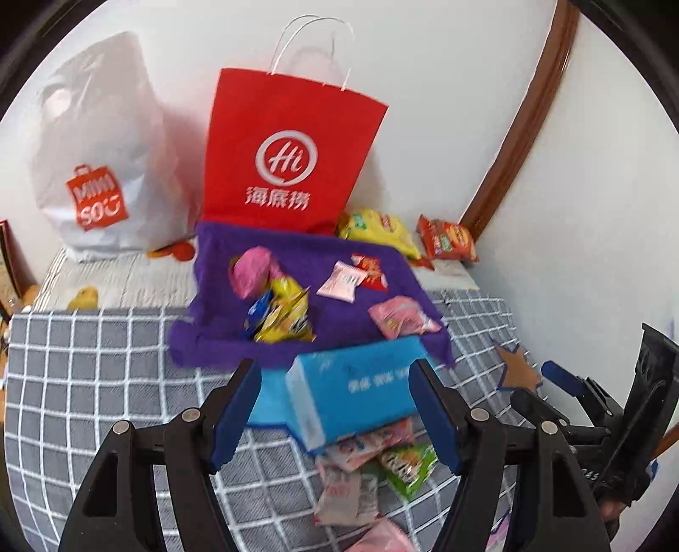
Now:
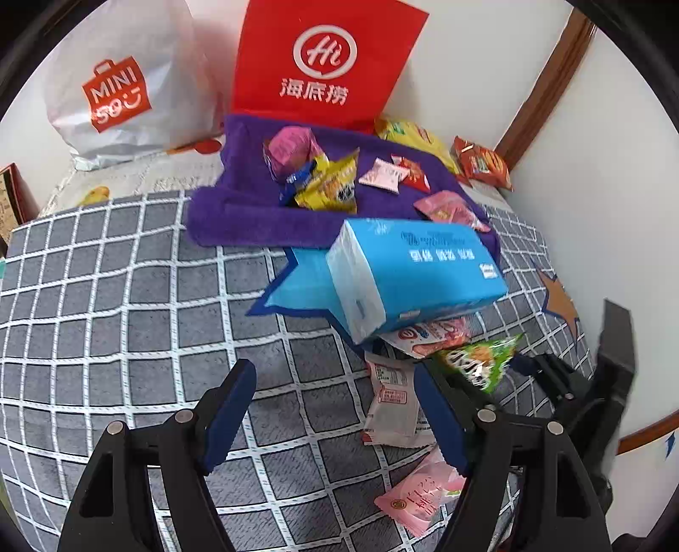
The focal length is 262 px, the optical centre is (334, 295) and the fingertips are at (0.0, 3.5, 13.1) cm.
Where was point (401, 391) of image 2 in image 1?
[344, 487]
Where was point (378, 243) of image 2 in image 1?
[322, 379]
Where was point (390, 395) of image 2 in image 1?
[335, 490]
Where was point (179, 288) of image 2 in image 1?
[167, 404]
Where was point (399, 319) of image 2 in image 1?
[337, 440]
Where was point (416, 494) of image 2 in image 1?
out of view
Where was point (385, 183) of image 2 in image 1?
[342, 292]
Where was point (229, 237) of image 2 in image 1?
[204, 363]
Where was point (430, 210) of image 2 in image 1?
[382, 319]
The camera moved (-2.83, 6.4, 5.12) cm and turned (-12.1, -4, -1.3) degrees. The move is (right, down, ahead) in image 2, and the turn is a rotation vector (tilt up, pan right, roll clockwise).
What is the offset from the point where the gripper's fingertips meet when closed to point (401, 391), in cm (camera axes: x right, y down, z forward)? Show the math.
Same point in image 1: (344, 487)
Lens distortion: too large to triangulate
Estimated depth ≈ 17.3 cm
Right of the camera ≈ 4.7 cm
Down from the camera ≈ 6.9 cm
Offset = (right, down, depth) - fingertips = (4.7, 6.9, 17.3) - (0.0, 3.5, 13.1) = (4.7, 3.4, 4.2) cm
Between the fingers? no
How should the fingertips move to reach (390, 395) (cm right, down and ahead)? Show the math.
Same point in image 1: (335, 490)
Lens distortion: too large to triangulate
Estimated depth ≈ 17.0 cm
Right of the camera ≈ 3.9 cm
Down from the camera ≈ 7.0 cm
Offset = (right, down, depth) - fingertips = (3.9, 7.0, 17.0) - (0.0, 3.5, 13.1) = (3.9, 3.5, 3.9) cm
Between the fingers? no
